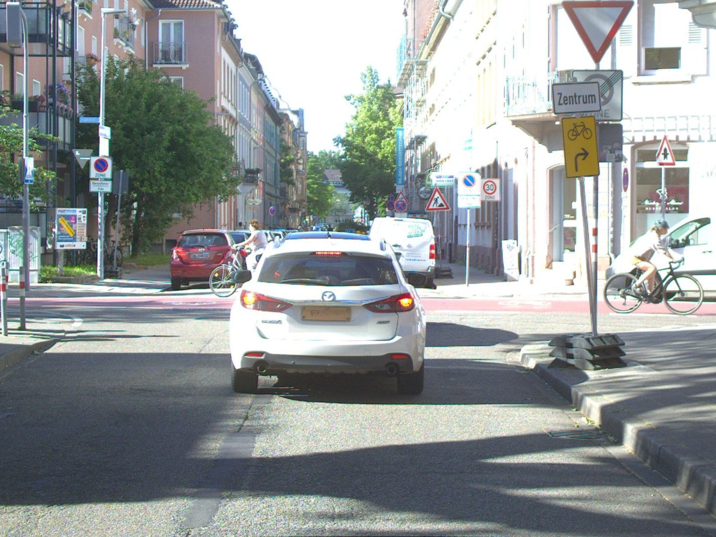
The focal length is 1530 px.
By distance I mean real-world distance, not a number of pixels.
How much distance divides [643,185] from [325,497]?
95.9 ft

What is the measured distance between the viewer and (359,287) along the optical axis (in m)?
13.7

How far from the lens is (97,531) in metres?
7.93

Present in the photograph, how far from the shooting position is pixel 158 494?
9.17 metres

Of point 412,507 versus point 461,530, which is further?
point 412,507

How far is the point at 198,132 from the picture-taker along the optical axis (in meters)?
51.5

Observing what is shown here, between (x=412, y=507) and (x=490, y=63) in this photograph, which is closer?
(x=412, y=507)

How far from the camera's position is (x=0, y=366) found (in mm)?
16780

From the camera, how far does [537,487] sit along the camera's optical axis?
948cm

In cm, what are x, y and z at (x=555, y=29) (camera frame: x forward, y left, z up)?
(3882, -500, 602)

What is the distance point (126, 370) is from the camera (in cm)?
1674

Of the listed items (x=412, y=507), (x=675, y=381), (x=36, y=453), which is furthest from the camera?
(x=675, y=381)

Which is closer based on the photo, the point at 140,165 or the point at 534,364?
the point at 534,364

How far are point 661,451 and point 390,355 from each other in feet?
11.7

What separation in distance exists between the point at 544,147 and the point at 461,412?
2675 cm

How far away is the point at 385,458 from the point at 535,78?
28.4 m

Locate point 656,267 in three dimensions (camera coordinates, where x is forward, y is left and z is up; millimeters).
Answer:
(26715, -5209, 22)

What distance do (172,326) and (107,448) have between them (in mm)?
11696

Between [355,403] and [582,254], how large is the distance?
1010 inches

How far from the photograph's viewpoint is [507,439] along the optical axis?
38.2 feet

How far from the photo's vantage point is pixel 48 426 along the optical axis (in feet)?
40.5

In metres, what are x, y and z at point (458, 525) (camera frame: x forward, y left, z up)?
(8.26, -0.54, -1.37)

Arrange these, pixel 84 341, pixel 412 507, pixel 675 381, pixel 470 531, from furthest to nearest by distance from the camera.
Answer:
pixel 84 341 > pixel 675 381 > pixel 412 507 > pixel 470 531
